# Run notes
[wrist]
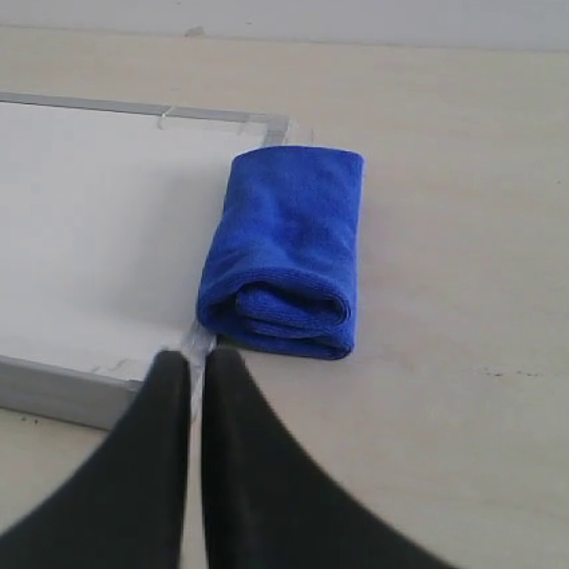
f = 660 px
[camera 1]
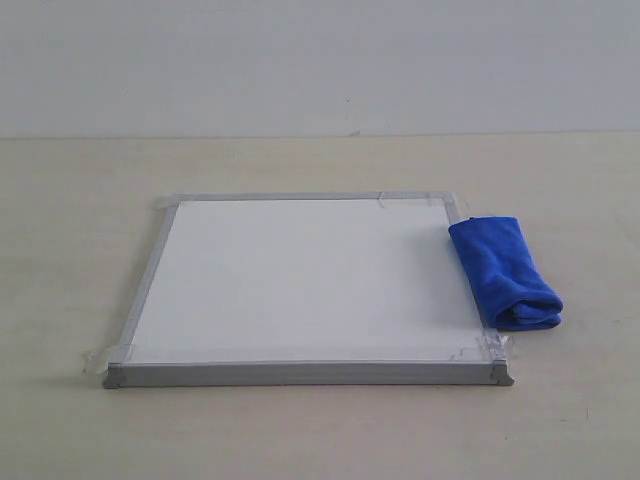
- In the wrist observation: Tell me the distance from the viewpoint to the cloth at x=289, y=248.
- 14.3 inches
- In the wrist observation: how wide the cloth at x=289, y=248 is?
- 3.1 inches
